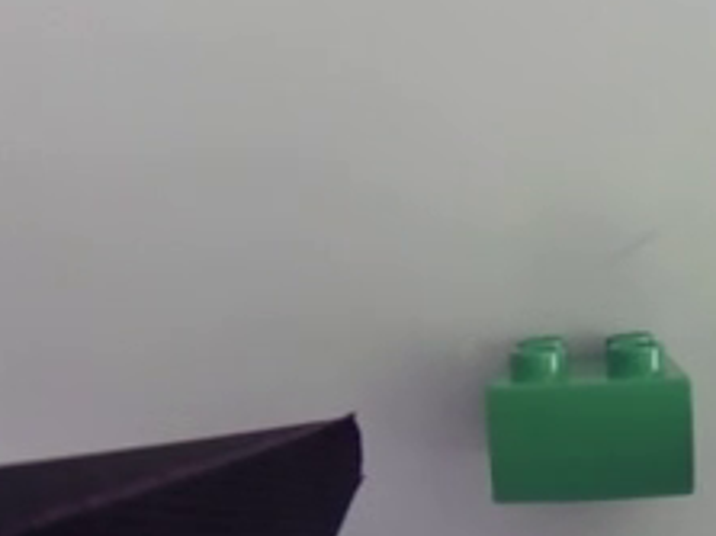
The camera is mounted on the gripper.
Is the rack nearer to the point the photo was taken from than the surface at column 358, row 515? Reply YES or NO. Not in this picture.
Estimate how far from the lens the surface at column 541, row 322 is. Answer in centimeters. 13.6 centimeters.
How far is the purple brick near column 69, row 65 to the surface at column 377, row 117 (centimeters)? Can't see any purple brick.
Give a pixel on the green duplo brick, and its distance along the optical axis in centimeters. column 589, row 422, 10.3 centimeters
